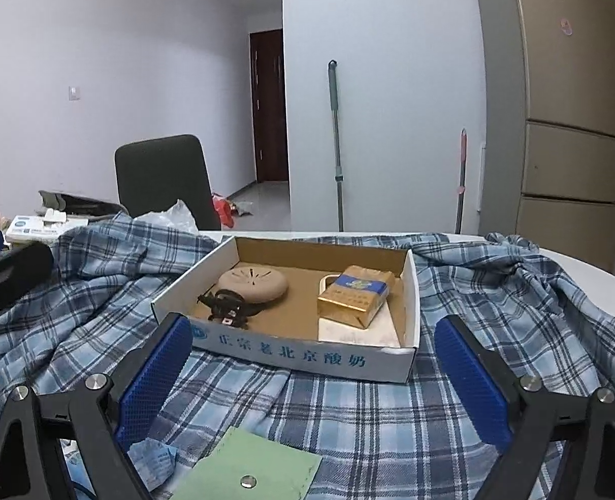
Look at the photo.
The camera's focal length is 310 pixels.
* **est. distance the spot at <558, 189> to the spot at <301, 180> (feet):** 3.7
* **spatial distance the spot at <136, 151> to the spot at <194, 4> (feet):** 8.1
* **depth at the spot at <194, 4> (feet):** 7.3
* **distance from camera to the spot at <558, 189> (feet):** 2.6
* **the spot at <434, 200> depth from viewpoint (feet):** 4.5
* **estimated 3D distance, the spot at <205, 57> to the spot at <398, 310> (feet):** 10.9
